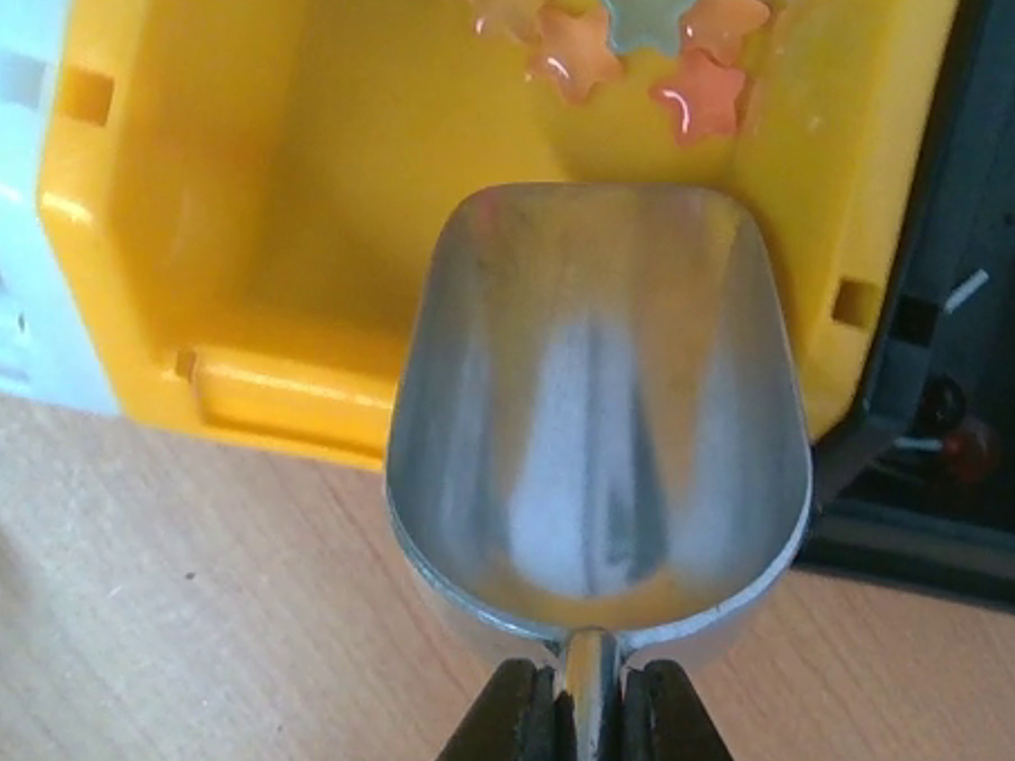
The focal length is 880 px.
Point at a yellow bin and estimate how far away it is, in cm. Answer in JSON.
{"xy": [281, 106], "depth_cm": 18.7}
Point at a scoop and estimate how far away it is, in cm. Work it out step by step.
Position in the image: (596, 470)
Opposite edges: (412, 558), (789, 558)
Apparent span = 789 - 412 = 377 px
Actual span ≈ 4.6 cm
Distance = focal length · actual span / apparent span = 880 · 4.6 / 377 = 10.7 cm
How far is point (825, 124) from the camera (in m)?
0.150
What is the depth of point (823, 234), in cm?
14.0
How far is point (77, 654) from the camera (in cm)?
21.3
